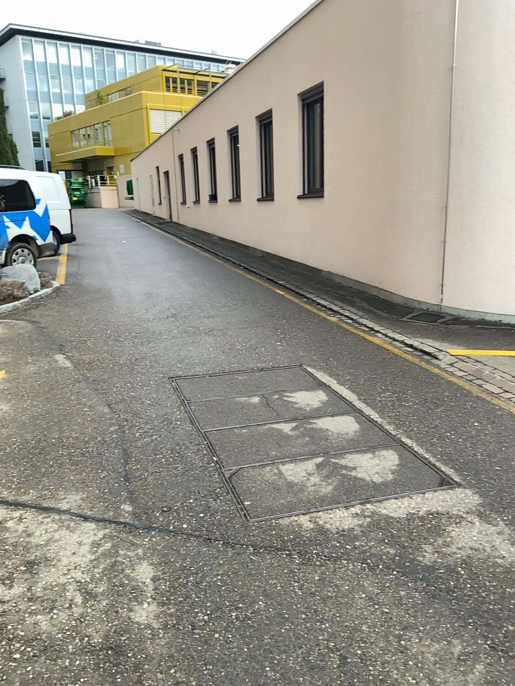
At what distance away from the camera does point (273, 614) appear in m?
2.11

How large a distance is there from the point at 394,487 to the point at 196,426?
1.40m

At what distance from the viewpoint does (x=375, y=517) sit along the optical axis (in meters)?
2.77

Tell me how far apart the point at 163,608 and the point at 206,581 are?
22 centimetres

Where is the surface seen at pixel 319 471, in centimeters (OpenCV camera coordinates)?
(35, 77, 322)

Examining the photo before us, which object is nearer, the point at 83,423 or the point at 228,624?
the point at 228,624

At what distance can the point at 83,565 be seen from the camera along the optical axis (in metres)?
2.38

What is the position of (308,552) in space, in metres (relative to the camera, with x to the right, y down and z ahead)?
(0.23, 0.94, 2.49)

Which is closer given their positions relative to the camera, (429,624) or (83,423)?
(429,624)

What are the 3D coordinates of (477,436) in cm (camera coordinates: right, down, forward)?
(141, 65, 366)

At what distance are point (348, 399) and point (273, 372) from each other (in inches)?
32.4

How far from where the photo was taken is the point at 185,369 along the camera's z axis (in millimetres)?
4961

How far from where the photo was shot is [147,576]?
2.31 m

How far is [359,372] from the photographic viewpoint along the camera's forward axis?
16.1ft

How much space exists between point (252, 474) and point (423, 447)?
3.63 ft

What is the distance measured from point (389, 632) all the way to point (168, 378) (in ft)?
10.0

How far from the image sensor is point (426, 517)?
2764mm

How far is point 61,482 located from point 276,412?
157cm

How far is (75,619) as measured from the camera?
2074 millimetres

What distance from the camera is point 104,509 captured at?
281 centimetres
